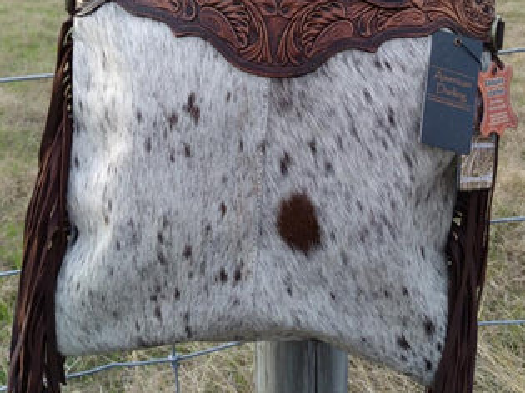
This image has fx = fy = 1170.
How far is the orange tag at pixel x=495, y=100 from the navy blue tag at pixel x=452, y=92?
a: 11.1 cm
b: 5.6 cm
c: 7.9 cm
b

The spot at x=379, y=194 to the hair-on cowhide panel at pixel x=250, y=198, how far?
a: 2.4 cm
b: 5.1 cm
c: 11.0 cm
d: 23.5 cm
c

For this image, determine the depth of the hair-on cowhide panel.
a: 100.5 cm
b: 508.5 cm
c: 172.6 cm
d: 296.2 cm
a

Distance, the spot at x=167, y=2 to the spot at x=279, y=303?
a: 27.6 cm
b: 6.4 cm
c: 13.3 cm
a

Camera distance of the navy blue tag at pixel x=452, y=92?
a: 169.5 cm
b: 286.6 cm
c: 100.2 cm
c

Along the viewing direction, how far away is the orange tag at pixel x=495, y=100?
a: 67.7 cm
b: 103.8 cm
b

Has the spot at x=279, y=303 got more than 140 cm of space between it and the camera?
a: Yes
b: No
b

